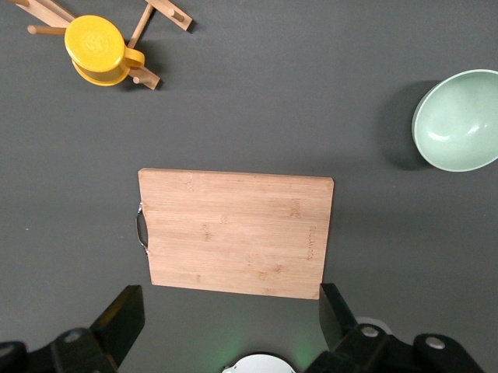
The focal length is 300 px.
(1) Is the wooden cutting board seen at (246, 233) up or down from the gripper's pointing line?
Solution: Down.
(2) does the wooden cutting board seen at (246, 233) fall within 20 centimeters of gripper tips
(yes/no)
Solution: No.
